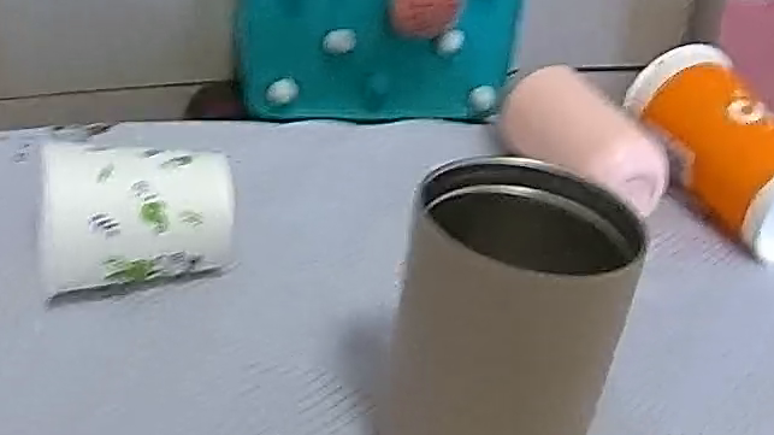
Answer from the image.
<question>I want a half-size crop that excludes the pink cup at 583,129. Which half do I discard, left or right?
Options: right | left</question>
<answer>right</answer>
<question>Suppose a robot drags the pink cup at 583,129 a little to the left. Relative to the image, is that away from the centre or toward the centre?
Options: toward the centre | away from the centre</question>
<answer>toward the centre</answer>
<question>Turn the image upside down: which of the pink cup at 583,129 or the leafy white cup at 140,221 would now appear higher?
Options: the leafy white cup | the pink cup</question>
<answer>the leafy white cup</answer>
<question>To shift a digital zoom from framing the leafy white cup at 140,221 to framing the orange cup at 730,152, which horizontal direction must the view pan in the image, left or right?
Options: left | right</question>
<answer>right</answer>
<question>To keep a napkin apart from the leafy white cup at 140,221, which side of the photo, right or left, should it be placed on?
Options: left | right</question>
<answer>right</answer>
